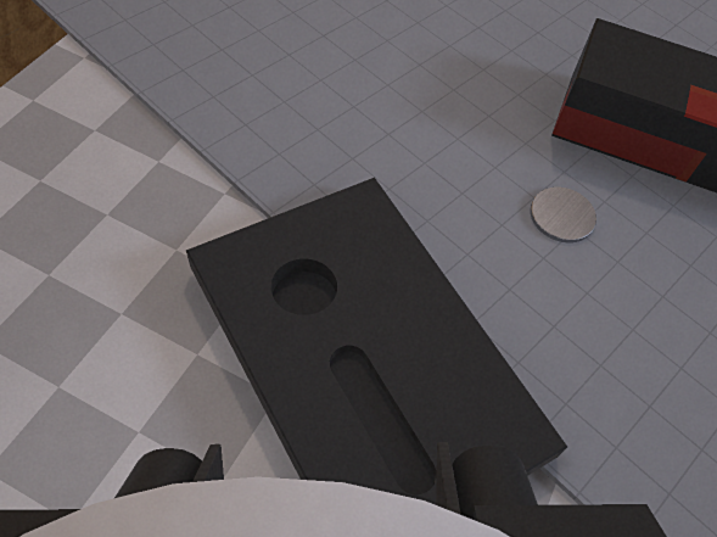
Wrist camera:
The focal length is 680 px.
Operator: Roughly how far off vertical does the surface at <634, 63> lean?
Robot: approximately 90°
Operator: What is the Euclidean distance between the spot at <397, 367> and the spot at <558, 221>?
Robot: approximately 0.078 metres
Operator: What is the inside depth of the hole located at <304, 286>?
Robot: approximately 0.007 metres
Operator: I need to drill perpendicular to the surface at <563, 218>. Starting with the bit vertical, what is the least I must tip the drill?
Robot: approximately 0°
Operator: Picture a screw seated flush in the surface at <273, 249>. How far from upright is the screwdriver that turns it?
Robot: approximately 0°
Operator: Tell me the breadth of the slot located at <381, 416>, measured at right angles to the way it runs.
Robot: approximately 0.010 metres
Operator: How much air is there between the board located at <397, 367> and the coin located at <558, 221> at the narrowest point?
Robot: approximately 0.041 metres
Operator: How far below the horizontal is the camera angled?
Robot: approximately 57°
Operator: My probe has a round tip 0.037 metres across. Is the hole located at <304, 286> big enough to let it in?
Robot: no
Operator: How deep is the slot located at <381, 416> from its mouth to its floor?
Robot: approximately 0.004 metres
